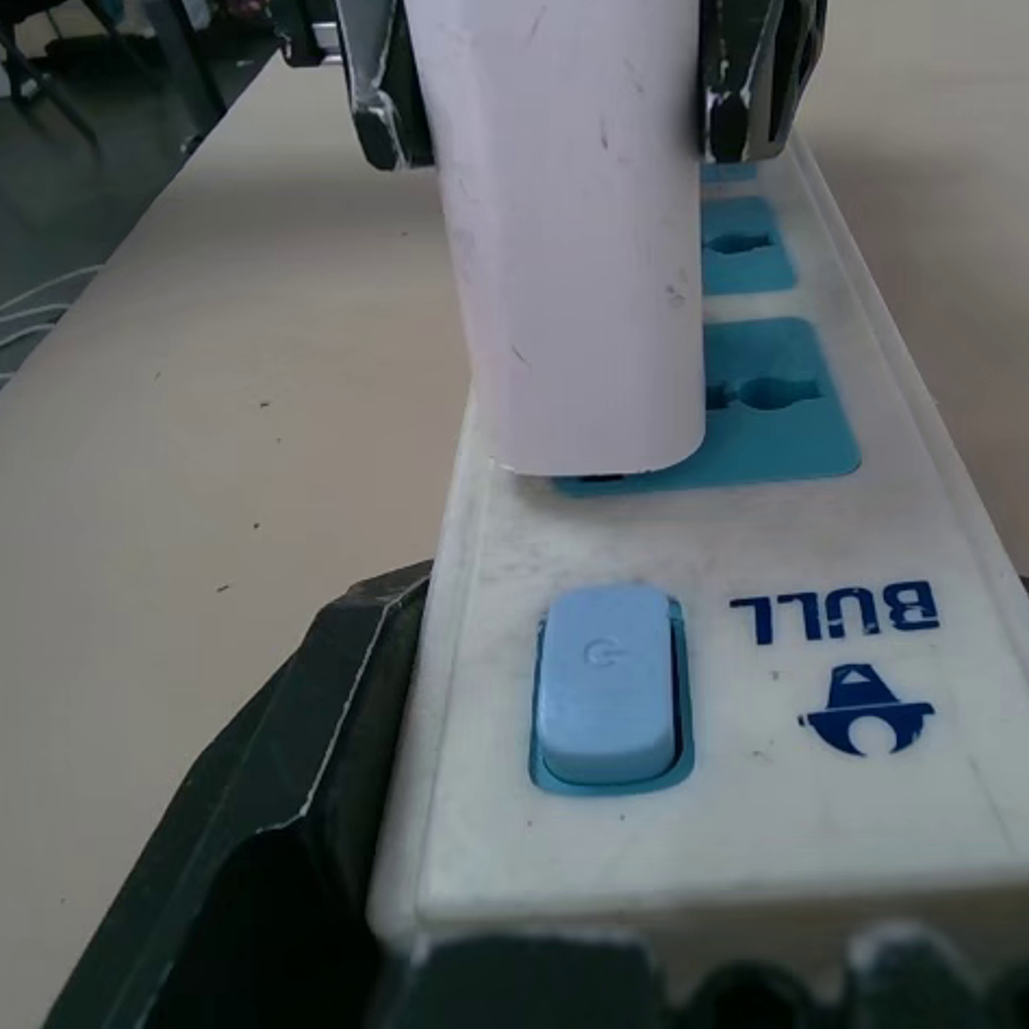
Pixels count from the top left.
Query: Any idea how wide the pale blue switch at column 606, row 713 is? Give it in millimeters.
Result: To fit around the pale blue switch at column 606, row 713, the fingers should spread 11 mm.
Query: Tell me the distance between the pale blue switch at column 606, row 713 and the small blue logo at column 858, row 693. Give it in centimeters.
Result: The direct distance between the pale blue switch at column 606, row 713 and the small blue logo at column 858, row 693 works out to 2.1 cm.
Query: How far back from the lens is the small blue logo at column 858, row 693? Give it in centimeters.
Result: The small blue logo at column 858, row 693 has a depth from the camera of 7.0 cm.
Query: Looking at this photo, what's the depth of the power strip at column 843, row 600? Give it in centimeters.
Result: The range from the camera to the power strip at column 843, row 600 is 7.8 cm.
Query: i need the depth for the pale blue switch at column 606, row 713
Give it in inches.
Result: The pale blue switch at column 606, row 713 appears at a camera distance of 2.7 in.
